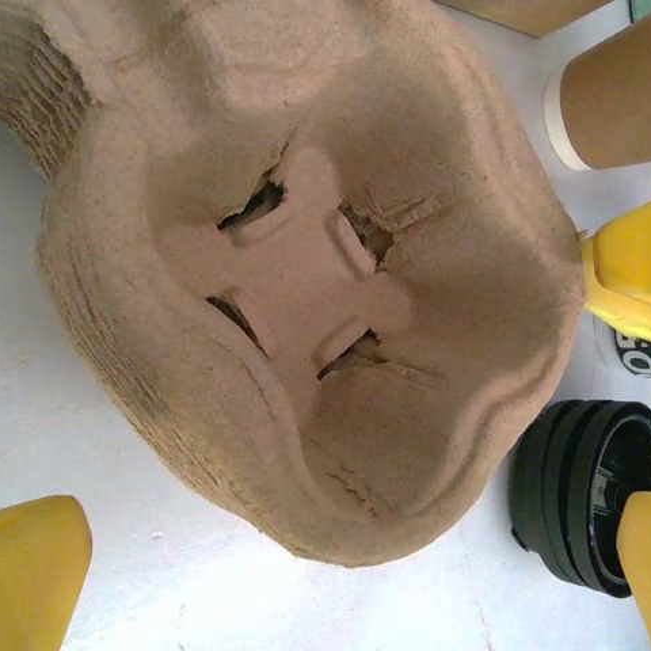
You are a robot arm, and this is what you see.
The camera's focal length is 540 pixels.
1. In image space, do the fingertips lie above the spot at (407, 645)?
Yes.
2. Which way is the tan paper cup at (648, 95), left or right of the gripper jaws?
For the tan paper cup at (648, 95), it's right.
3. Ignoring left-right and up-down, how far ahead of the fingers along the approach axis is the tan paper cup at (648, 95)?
Roughly 211 millimeters.
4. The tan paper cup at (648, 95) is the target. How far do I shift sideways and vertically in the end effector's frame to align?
Go 145 millimeters to the right and 61 millimeters up.
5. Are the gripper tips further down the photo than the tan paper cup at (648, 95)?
Yes.
